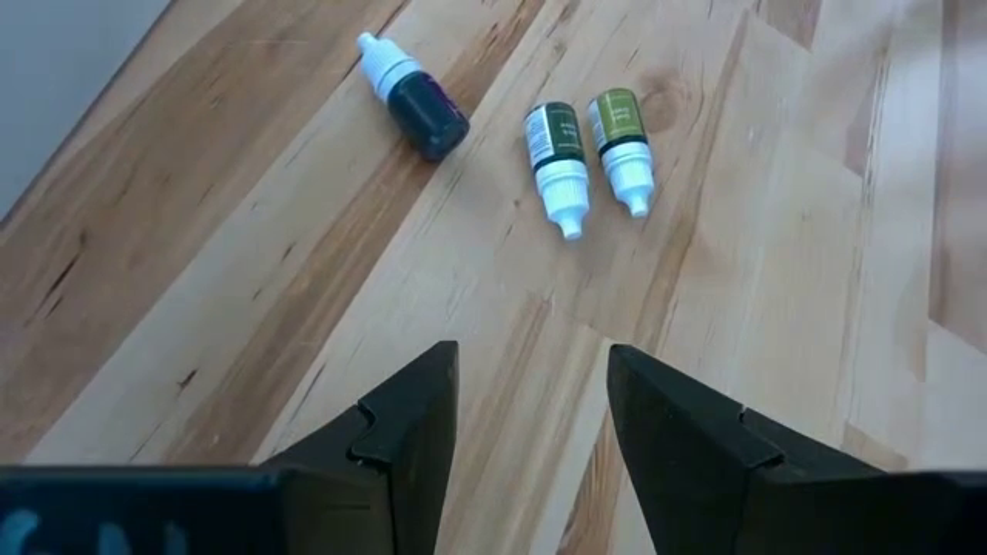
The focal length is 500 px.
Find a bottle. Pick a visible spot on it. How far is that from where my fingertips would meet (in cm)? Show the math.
Where the fingertips would meet: at (544, 369), depth ≈ 11.0 cm
Bottle: at (434, 122), depth ≈ 16.7 cm
Ahead = object depth − fingertip depth = 16.7 − 11.0 = 5.7 cm
Right of the fingertips ≈ -3.1 cm
Down from the fingertips ≈ -7.2 cm
Distance = √(ahead² + right² + down²) = √(5.7² + (-3.1)² + (-7.2)²) = 9.7 cm
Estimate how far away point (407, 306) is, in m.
0.158
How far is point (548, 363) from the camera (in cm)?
16.6
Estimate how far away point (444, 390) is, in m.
0.084
